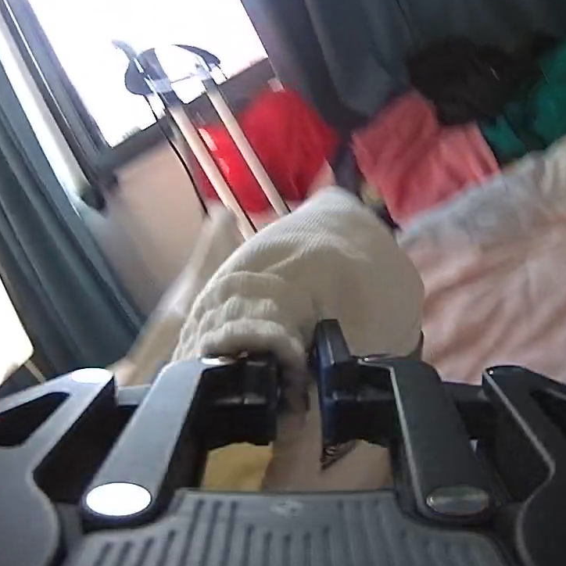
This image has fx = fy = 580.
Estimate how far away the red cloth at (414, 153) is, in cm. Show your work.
Physical span: about 27.3 cm
Edge pixels: (368, 180), (466, 124)
Apparent span = sqrt((466 - 368)^2 + (180 - 124)^2) = 113 px
Distance from the camera = focal length * physical span / apparent span = 580 * 27.3 / 113 = 140.1 cm
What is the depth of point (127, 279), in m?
1.865
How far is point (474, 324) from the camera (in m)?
0.436
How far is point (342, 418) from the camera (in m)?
0.090
